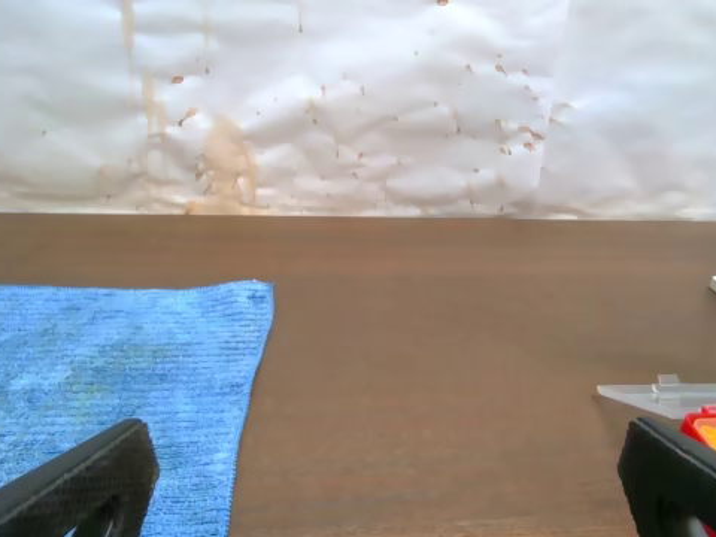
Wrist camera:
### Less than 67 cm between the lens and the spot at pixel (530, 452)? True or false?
true

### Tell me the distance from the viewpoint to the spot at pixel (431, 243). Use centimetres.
55.3 cm

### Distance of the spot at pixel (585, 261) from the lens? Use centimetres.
52.8 cm

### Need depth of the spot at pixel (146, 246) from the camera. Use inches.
20.7 in

